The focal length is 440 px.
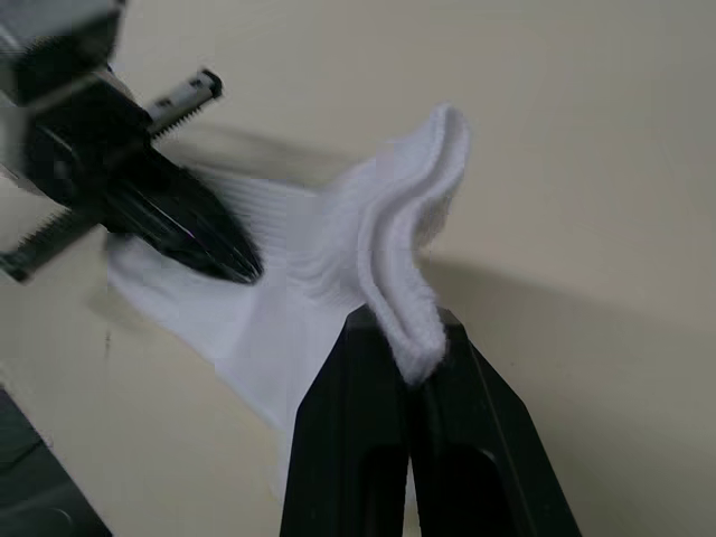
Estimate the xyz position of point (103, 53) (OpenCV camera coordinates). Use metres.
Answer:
(-0.090, -0.076, 0.154)

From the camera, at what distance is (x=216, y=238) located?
17.8 centimetres

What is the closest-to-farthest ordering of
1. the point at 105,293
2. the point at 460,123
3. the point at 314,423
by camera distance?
the point at 314,423 < the point at 460,123 < the point at 105,293

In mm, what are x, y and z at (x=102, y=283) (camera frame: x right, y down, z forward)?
(-126, 8, 214)

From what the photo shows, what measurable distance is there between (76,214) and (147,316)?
0.183 feet

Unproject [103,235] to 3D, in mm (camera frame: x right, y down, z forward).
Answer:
(-136, -17, 233)

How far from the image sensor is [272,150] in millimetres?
235

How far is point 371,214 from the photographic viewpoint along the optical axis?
0.264 feet

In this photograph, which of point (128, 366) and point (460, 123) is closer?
point (460, 123)

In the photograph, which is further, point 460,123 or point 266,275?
point 266,275

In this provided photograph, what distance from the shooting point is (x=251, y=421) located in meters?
0.15

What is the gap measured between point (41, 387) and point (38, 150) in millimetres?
102

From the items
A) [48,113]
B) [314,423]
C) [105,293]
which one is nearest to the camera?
[314,423]

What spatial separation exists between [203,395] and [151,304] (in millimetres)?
56

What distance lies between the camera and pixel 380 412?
2.42 inches

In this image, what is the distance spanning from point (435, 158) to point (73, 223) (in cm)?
18.1

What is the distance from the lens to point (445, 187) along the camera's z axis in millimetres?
82

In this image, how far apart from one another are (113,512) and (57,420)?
5.4 cm

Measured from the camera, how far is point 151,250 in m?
0.21

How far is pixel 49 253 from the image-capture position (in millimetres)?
190

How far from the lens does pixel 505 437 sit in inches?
2.39
